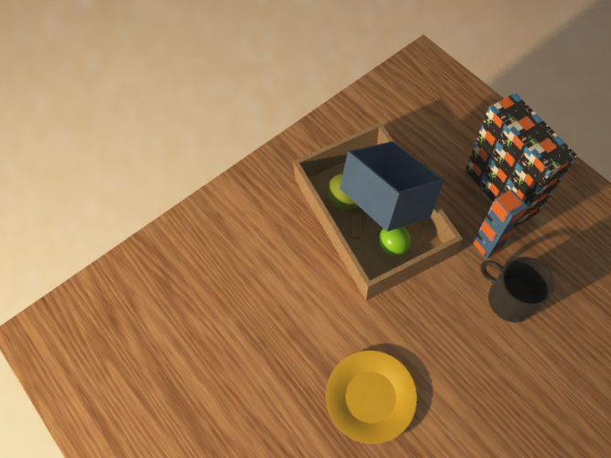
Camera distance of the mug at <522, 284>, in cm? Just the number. 105.4
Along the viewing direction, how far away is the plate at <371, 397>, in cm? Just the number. 97.9
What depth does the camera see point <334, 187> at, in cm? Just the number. 109.4
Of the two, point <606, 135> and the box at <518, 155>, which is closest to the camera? box at <518, 155>
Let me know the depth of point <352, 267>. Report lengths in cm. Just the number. 104.4
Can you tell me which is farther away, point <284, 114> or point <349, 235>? point <284, 114>
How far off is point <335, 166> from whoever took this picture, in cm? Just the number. 119.3
